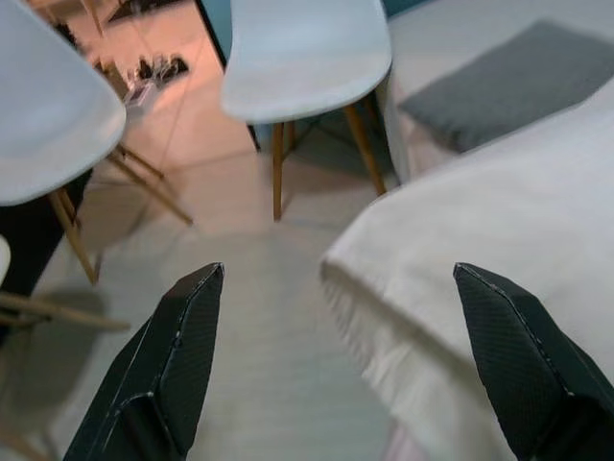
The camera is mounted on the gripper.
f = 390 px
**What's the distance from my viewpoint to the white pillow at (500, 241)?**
17.0 cm

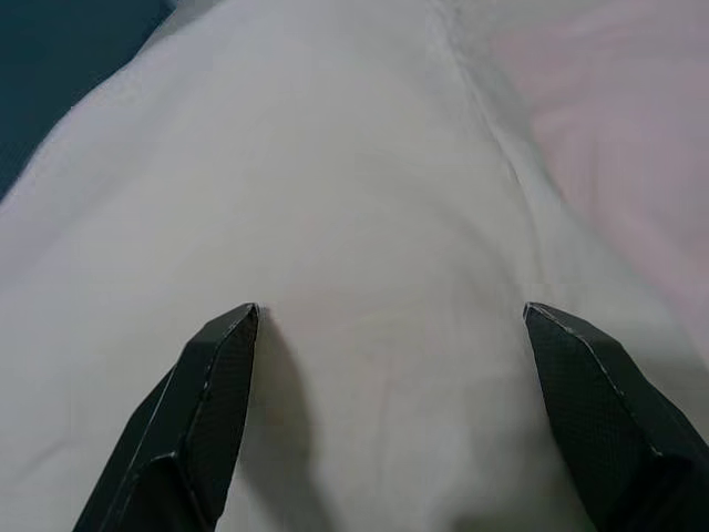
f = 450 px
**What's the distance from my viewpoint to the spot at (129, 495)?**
6.2 cm

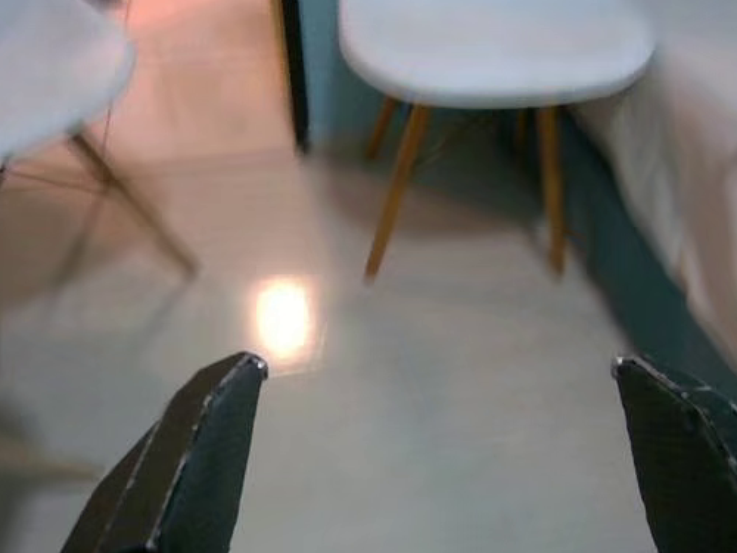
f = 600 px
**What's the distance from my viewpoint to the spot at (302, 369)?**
95.4 cm

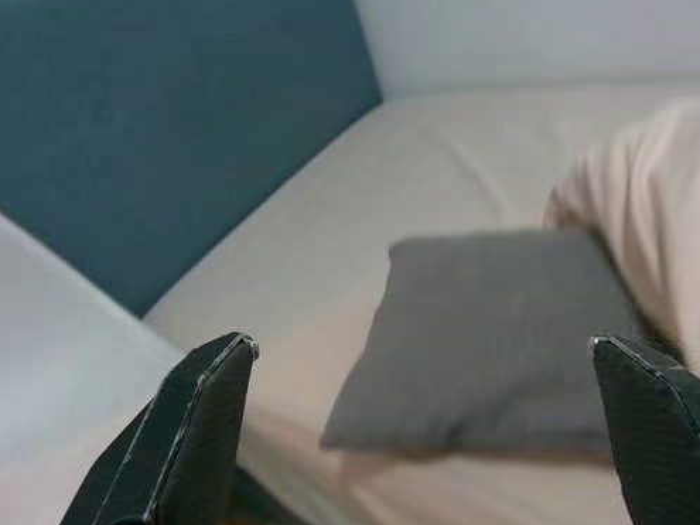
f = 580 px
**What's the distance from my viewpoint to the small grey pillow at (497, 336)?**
49.8 cm

